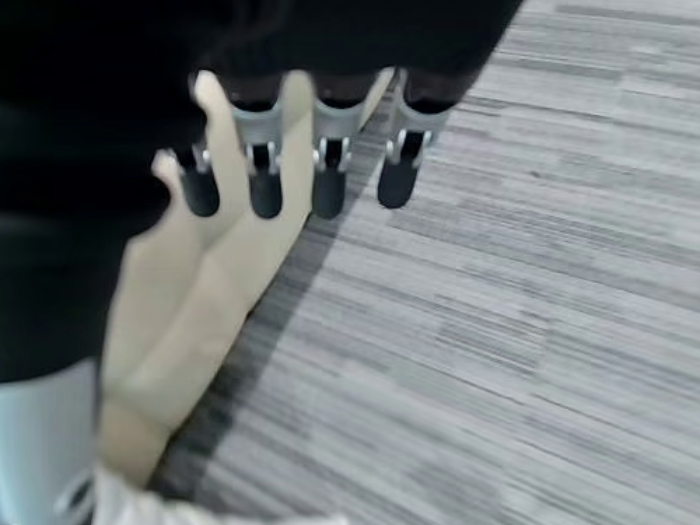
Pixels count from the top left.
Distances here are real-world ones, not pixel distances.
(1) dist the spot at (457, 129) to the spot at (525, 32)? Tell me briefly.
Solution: Somewhere around 300 millimeters.
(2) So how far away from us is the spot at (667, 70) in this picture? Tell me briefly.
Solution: Approximately 885 millimeters.
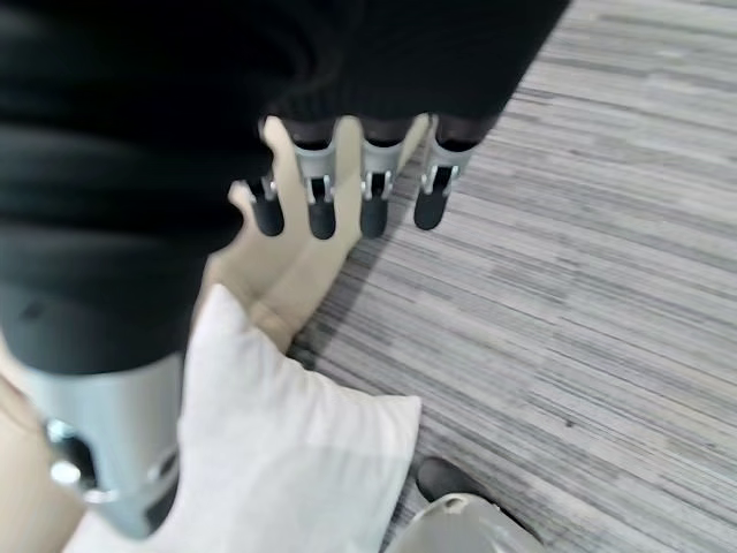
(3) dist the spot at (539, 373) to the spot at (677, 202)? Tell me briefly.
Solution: Somewhere around 434 millimeters.
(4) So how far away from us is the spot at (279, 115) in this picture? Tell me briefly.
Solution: Approximately 86 millimeters.
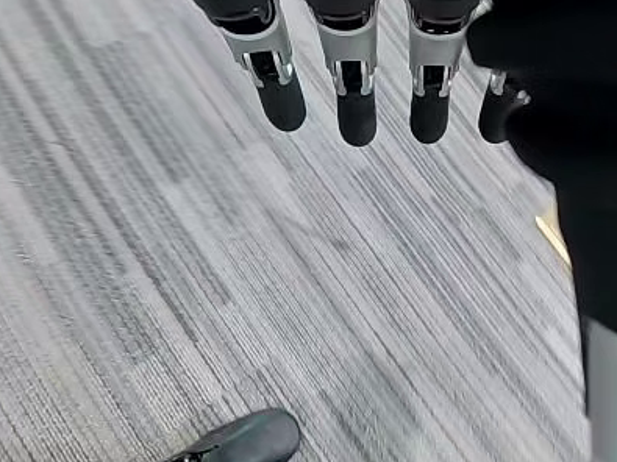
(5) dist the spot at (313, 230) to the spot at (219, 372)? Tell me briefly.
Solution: Somewhere around 212 millimeters.
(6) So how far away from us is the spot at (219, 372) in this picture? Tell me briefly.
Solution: Approximately 602 millimeters.
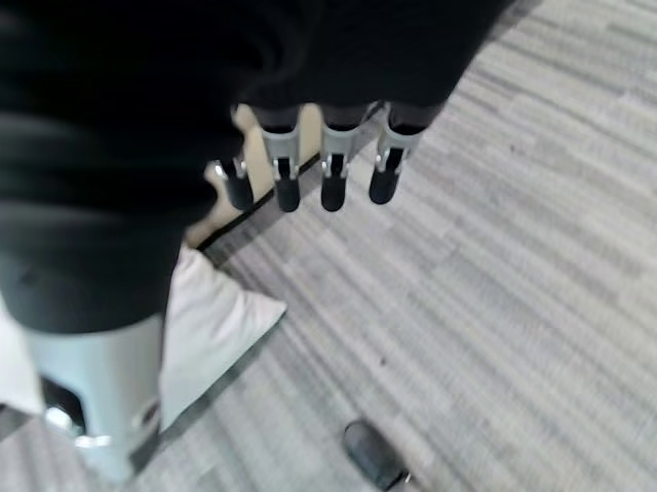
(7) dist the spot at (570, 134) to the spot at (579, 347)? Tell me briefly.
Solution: Somewhere around 476 millimeters.
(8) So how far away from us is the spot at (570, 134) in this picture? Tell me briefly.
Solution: Approximately 720 millimeters.
